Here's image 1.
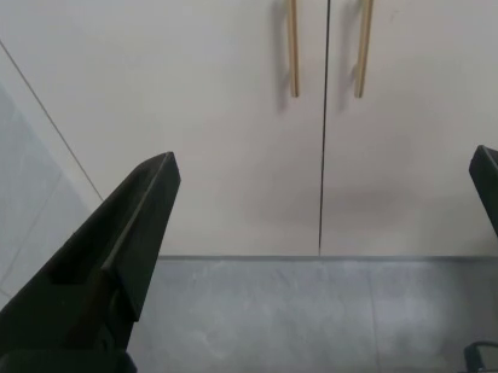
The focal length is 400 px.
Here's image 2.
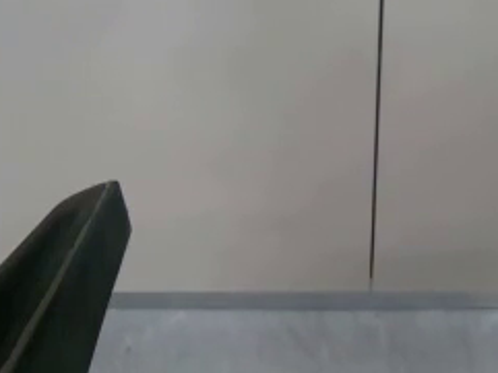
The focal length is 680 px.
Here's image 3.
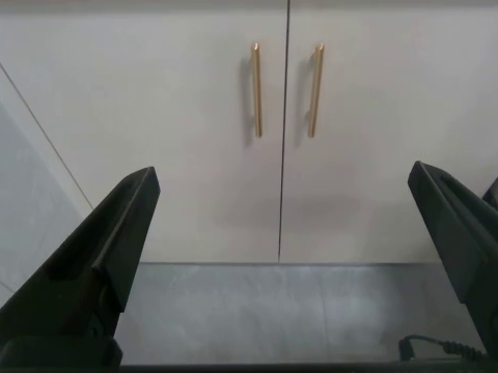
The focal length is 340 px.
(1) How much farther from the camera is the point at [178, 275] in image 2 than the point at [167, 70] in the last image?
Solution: 24.9 cm
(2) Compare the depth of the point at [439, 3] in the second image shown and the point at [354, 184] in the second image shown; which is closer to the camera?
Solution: the point at [439, 3] in the second image shown
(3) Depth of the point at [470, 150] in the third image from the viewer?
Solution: 56.3 cm
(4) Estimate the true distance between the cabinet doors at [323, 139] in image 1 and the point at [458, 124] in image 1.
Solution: 19.4 cm
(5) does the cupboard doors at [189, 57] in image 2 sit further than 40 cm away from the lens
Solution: yes
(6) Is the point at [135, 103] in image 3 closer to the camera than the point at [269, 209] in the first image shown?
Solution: yes
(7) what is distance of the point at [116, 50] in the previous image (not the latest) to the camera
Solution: 50.8 cm
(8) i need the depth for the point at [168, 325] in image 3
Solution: 84.6 cm
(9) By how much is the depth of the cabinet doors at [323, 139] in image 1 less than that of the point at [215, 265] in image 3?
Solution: 38.8 cm
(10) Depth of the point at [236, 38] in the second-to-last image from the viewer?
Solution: 49.4 cm
